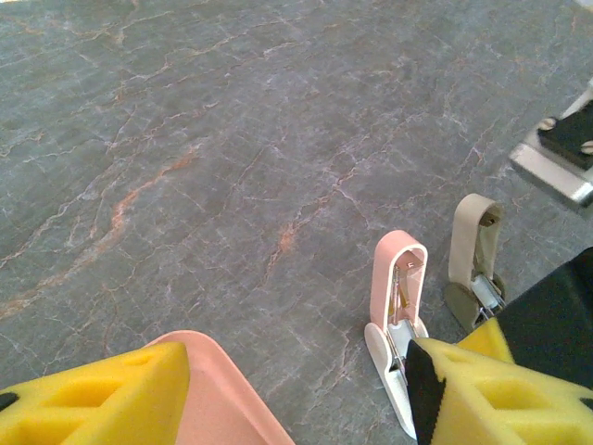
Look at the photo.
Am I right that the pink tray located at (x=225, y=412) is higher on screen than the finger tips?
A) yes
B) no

B)

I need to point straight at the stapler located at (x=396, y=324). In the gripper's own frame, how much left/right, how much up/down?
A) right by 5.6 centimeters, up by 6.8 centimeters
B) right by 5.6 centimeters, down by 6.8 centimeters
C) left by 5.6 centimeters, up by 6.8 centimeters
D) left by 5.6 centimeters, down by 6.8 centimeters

B)

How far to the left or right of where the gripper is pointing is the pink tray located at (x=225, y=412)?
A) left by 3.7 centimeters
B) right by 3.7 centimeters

A)

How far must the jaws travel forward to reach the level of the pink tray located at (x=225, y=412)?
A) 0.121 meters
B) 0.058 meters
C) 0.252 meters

B)

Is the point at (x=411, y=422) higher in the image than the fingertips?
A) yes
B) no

B)

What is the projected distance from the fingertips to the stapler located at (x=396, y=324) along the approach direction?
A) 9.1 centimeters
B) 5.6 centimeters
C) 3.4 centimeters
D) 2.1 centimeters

A)

